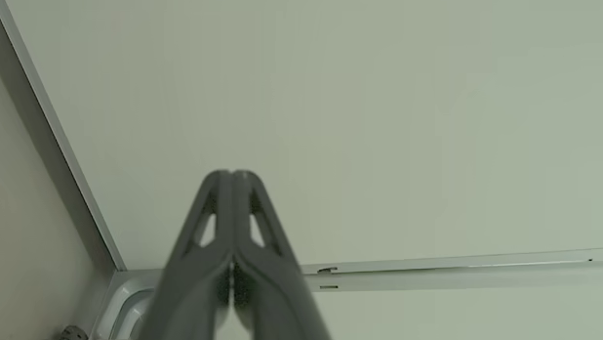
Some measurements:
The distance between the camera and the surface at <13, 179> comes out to 75.1 cm.
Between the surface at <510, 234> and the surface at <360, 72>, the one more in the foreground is the surface at <360, 72>.
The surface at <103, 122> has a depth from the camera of 74.4 cm.
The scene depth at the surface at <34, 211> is 80.1 cm.
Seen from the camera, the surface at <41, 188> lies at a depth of 83.1 cm.
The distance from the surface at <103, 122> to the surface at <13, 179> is 19.9 cm.
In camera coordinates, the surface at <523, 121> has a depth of 77.2 cm.
